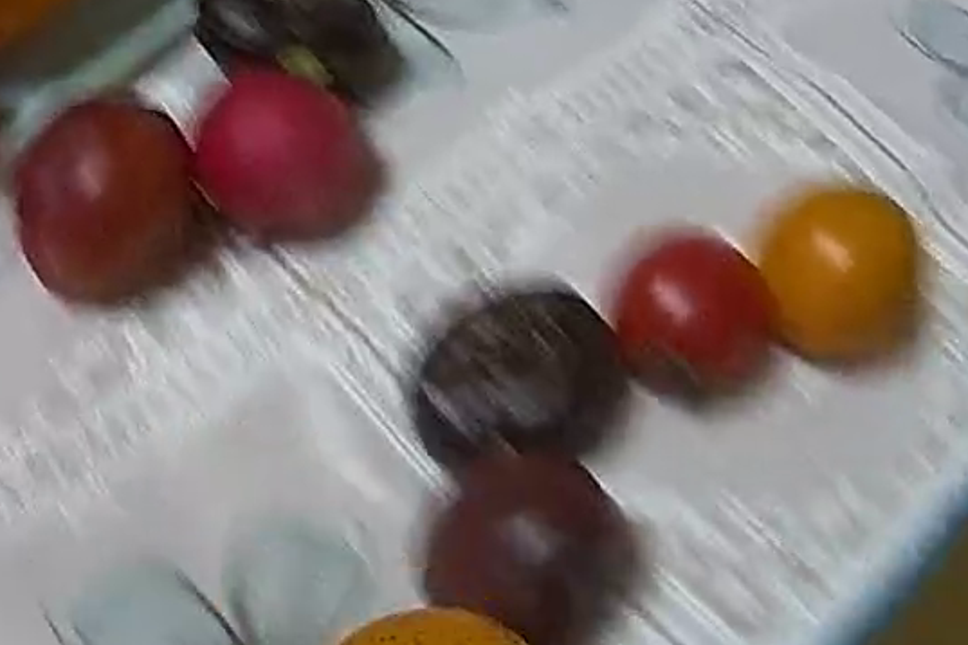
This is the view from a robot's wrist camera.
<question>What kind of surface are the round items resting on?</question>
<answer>A whitish surface with a faint grey pattern</answer>
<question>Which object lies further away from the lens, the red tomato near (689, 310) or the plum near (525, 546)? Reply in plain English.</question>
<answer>Between the red tomato near (689, 310) and the plum near (525, 546), the object deeper in the scene is the red tomato.</answer>
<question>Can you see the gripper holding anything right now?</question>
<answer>No, the gripper can't be seen holding anything in this view.</answer>
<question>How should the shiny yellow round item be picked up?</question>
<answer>Grip it gently around its sides, since it is smooth and could roll away.</answer>
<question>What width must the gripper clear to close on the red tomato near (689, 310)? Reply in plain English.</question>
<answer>To fit around the red tomato near (689, 310), the fingers should spread 31 mm.</answer>
